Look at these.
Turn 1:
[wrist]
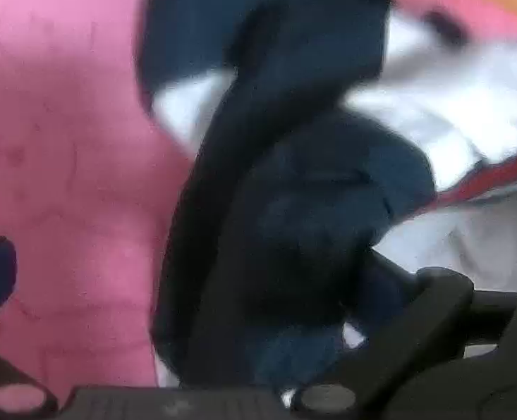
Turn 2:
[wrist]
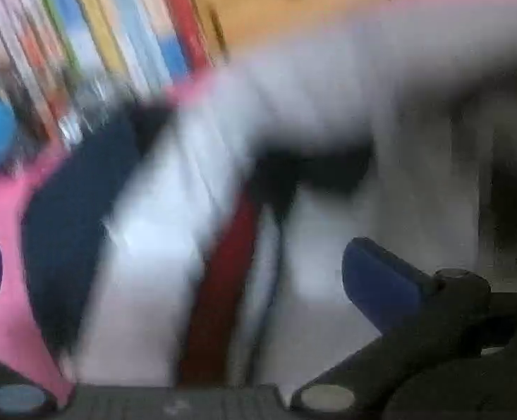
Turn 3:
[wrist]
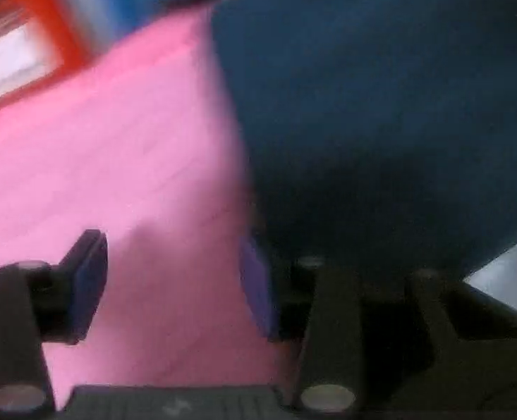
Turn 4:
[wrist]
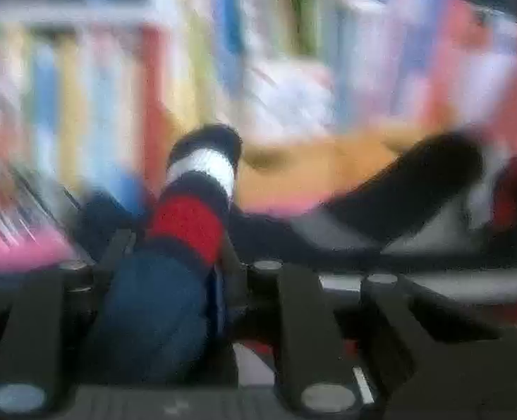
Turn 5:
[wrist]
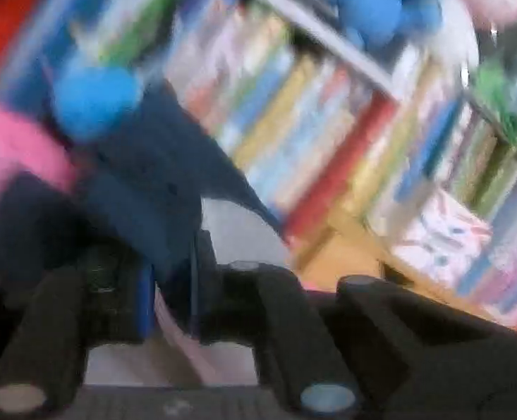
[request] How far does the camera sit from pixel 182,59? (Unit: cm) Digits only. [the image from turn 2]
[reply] 57.2
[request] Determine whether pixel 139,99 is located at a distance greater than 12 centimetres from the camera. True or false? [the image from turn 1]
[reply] true
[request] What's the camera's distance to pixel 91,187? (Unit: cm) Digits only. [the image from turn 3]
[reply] 23.2
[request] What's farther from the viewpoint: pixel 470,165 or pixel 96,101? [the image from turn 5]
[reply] pixel 470,165
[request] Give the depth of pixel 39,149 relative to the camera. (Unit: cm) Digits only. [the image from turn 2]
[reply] 49.8
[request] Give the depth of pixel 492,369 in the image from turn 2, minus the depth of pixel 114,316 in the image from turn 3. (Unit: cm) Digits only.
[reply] -9.9
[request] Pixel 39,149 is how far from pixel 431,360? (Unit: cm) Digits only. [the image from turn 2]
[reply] 49.4
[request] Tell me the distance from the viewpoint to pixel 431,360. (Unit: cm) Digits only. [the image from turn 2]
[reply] 7.8
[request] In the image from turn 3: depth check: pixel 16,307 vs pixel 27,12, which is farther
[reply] pixel 27,12
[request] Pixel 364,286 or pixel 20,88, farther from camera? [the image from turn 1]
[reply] pixel 20,88
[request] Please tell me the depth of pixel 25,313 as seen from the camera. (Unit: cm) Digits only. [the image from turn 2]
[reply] 32.8
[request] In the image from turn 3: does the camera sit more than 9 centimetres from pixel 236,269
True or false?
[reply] true
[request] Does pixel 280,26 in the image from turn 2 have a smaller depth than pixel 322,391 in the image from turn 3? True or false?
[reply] false
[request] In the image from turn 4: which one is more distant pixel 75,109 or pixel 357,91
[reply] pixel 357,91
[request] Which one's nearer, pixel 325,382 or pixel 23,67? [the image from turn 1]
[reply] pixel 325,382
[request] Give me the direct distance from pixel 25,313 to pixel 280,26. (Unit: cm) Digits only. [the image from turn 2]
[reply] 41.4
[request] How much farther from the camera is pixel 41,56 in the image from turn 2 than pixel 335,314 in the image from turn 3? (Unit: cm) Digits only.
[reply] 40.8
